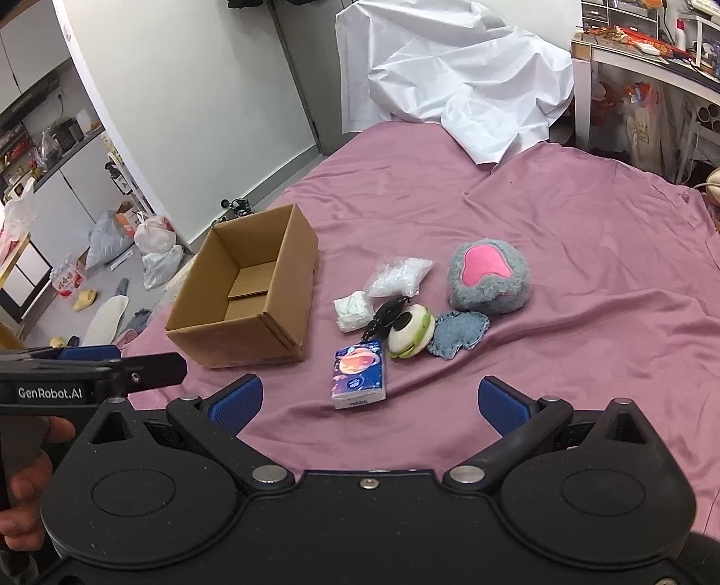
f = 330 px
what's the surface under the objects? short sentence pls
They're on a wrinkled pinkish-mauve cloth.

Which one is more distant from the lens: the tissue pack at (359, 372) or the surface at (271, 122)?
The surface at (271, 122).

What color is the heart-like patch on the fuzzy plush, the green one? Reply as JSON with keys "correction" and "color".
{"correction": "the patch isn't green", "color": "pink"}

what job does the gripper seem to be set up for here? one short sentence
It looks like it's about to pack the loose items into the open cardboard box.

